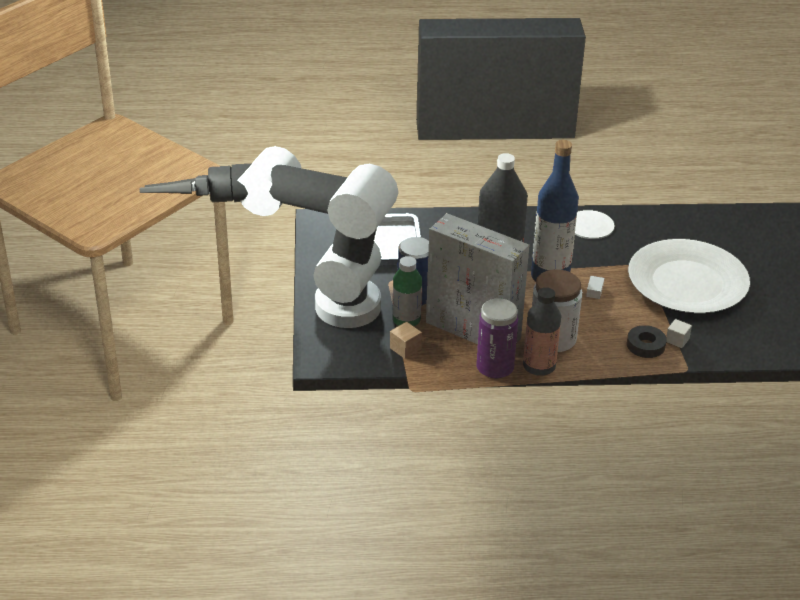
Input: Tell me whether pixel x=224, y=401 is closer to the camera than the bottle at pixel x=556, y=216. Format: JSON
Output: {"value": false}
Input: Tell me whether pixel x=382, y=190 is closer to the camera than the coaster at pixel x=593, y=225. Format: JSON
Output: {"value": true}
Input: Tell me whether pixel x=218, y=445 is closer to the camera than the box at pixel x=472, y=275. Format: JSON
Output: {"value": false}
